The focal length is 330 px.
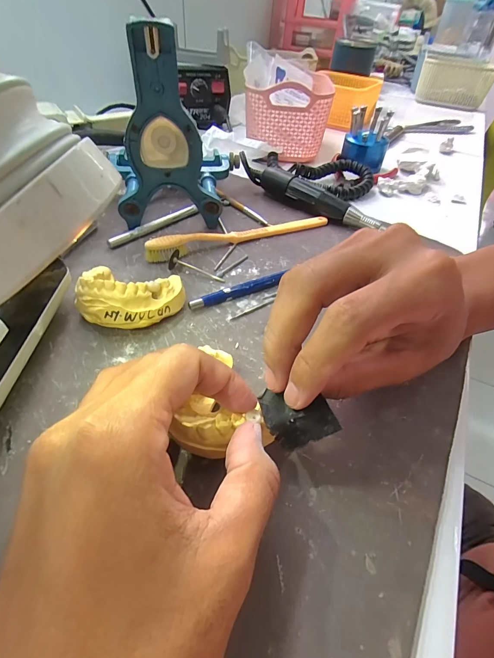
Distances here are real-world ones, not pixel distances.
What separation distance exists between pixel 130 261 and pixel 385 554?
26.2cm

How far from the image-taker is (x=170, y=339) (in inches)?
8.73

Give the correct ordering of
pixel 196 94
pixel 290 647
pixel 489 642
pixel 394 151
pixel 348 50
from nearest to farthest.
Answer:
1. pixel 290 647
2. pixel 489 642
3. pixel 196 94
4. pixel 394 151
5. pixel 348 50

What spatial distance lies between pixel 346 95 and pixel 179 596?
0.712 meters

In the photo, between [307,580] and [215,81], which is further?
[215,81]

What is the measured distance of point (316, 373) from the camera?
0.424 feet

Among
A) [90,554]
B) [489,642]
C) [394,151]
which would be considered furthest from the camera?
[394,151]

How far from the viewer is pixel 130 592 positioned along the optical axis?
3.28 inches

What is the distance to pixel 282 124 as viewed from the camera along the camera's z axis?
0.438m

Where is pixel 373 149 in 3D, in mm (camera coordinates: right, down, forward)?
(171, -243, 450)

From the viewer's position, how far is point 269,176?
14.59 inches

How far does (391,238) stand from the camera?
5.69 inches

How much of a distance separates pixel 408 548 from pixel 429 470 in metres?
0.042

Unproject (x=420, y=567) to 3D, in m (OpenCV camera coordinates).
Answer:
(0.074, 0.101, 0.141)

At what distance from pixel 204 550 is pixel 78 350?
0.155 metres

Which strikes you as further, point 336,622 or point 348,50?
point 348,50

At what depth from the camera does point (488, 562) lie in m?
0.366

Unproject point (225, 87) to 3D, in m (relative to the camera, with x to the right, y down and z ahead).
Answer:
(-0.034, -0.390, 0.538)

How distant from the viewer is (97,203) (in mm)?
90

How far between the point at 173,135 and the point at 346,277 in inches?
8.24

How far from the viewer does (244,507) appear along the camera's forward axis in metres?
0.113

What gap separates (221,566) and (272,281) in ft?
0.647

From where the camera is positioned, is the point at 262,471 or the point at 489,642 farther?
the point at 489,642
